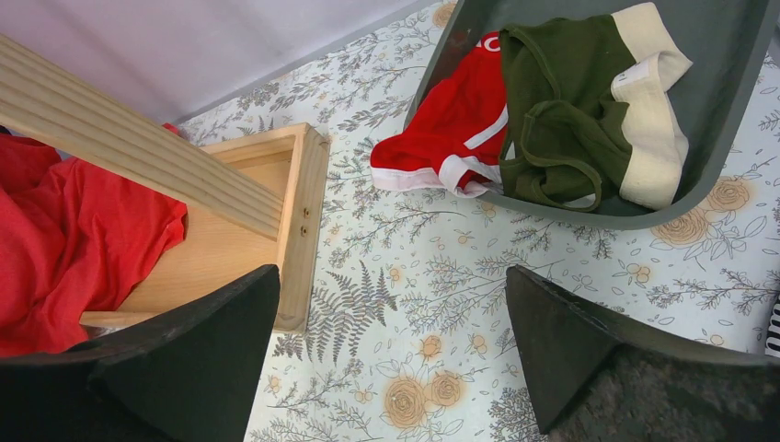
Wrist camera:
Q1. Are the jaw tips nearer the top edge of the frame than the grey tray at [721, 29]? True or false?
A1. False.

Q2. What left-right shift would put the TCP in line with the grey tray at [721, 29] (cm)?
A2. It comes to 28.9 centimeters to the right.

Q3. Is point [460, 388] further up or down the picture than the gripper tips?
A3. Point [460, 388] is further down in the picture.

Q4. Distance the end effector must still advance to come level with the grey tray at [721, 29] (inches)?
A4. I'd say 10.8 inches.

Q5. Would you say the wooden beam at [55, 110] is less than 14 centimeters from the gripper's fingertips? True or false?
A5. False.

